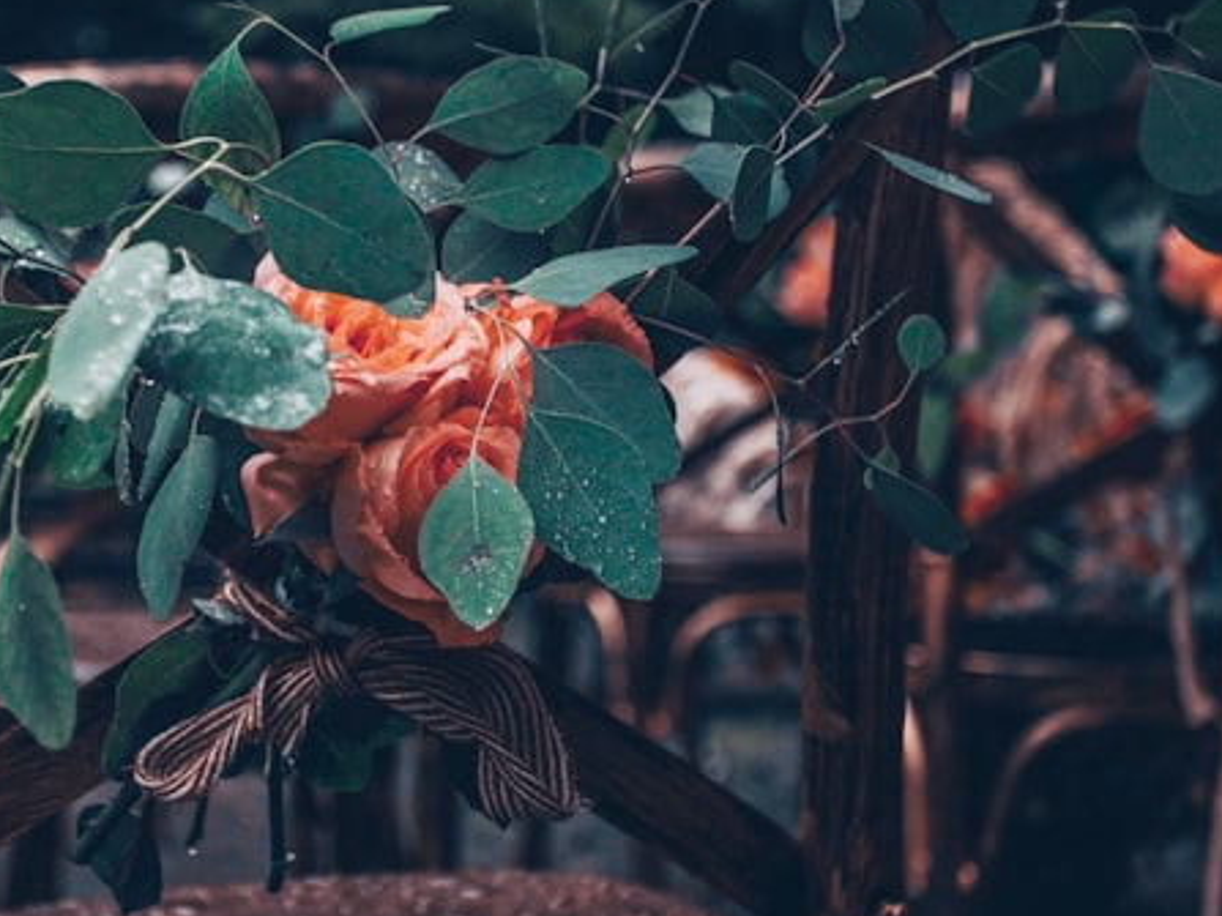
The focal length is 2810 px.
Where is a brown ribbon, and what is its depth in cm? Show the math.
Pixel: (389, 679)
Edge pixels: (159, 734), (553, 723)
Apparent span = sqrt((553 - 159)^2 + (734 - 723)^2) = 394 px
Actual span: about 12.6 cm
Depth = focal length * actual span / apparent span = 2810 * 12.6 / 394 = 89.9 cm
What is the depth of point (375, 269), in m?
0.821
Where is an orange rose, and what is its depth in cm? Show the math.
Pixel: (403, 507)
Edge pixels: (386, 605), (455, 408)
Apparent span = sqrt((455 - 386)^2 + (605 - 408)^2) = 209 px
Actual span: about 6.4 cm
Depth = focal length * actual span / apparent span = 2810 * 6.4 / 209 = 86.0 cm
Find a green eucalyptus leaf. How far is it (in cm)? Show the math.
Pixel: (600, 463)
Edge pixels: (583, 345), (621, 594)
Apparent span = sqrt((621 - 583)^2 + (594 - 345)^2) = 252 px
Actual span: about 7.6 cm
Depth = focal length * actual span / apparent span = 2810 * 7.6 / 252 = 84.7 cm
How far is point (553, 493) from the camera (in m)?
0.853
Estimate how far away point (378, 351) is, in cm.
87.4
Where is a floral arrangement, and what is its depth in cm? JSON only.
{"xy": [329, 345], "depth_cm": 87.4}
